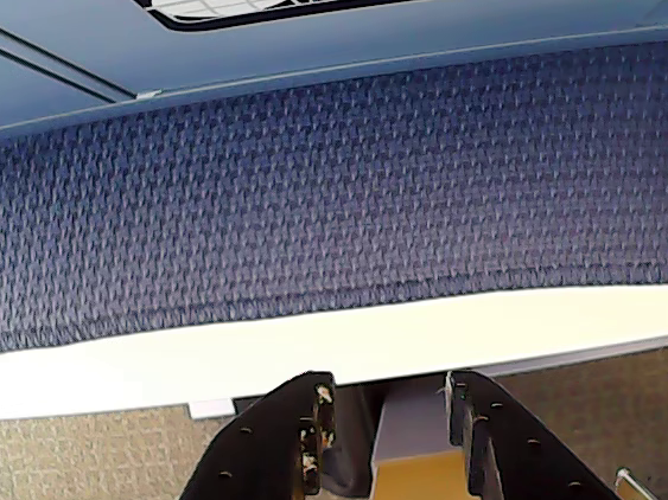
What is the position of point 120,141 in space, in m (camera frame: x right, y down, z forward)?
(-0.093, -0.047, 0.338)

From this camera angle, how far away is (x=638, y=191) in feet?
1.061

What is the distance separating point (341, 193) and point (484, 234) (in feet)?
0.209

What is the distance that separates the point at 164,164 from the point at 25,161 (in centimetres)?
6.4

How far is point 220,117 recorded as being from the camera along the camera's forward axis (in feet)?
1.095

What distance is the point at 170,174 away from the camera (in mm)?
338

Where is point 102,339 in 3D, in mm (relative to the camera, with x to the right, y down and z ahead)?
(-108, 42, 362)

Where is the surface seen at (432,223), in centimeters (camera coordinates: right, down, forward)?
(4.2, -1.1, 33.1)

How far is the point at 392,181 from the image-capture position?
1.085ft

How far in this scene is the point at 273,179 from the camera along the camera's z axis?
0.334m

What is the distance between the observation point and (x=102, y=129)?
339 millimetres

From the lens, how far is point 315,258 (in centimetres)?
33.7

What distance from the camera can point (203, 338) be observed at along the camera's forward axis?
361mm

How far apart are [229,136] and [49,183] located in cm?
8.4

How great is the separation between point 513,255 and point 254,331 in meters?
0.121

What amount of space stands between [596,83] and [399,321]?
136 millimetres

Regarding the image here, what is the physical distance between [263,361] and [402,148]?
11.8 centimetres

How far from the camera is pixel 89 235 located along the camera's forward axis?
34.4 cm
